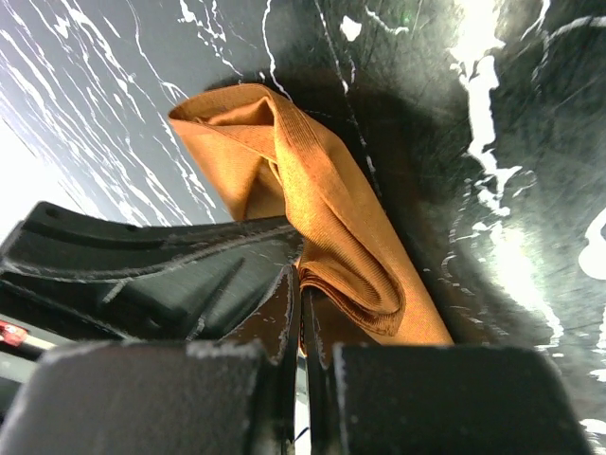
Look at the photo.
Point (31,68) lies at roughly 30.1 centimeters from the camera.
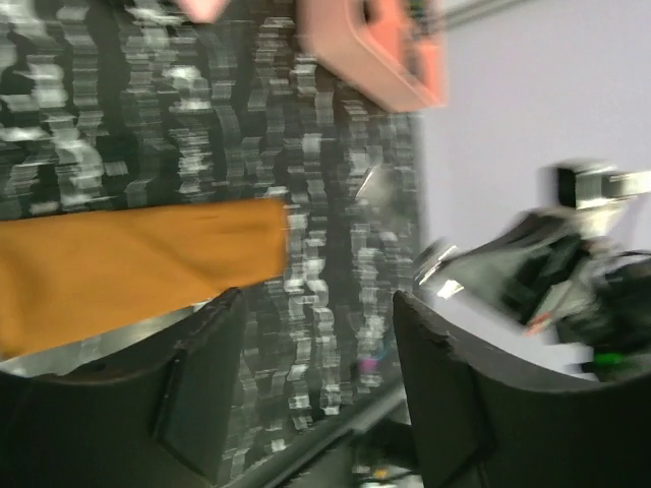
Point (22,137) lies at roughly 25.2 centimeters from the camera.
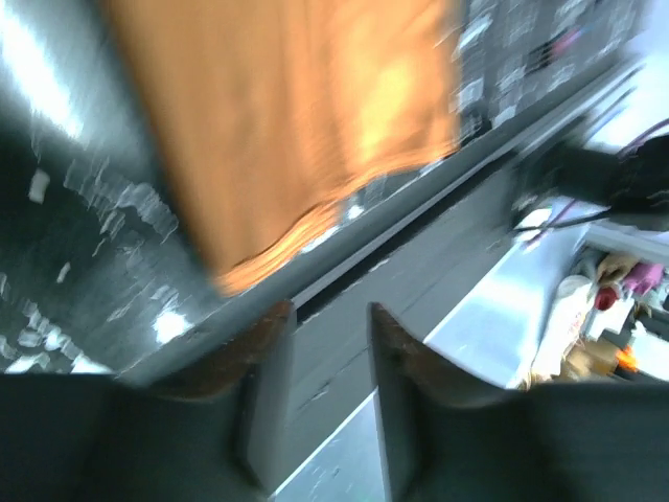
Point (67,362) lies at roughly 15.1 centimeters from the camera.
